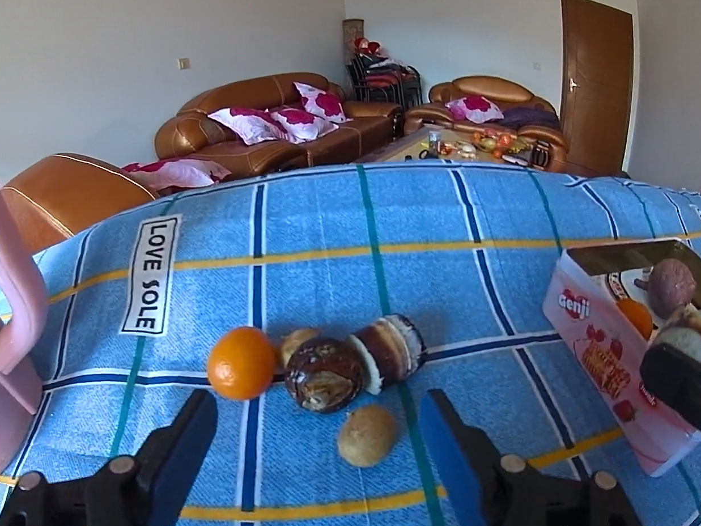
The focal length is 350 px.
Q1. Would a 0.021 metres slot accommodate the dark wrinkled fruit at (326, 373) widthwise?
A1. No

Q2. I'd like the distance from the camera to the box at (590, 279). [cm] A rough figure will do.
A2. 16 centimetres

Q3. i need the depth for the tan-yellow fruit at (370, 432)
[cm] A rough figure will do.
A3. 14 centimetres

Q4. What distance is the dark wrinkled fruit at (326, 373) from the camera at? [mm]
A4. 157 millimetres

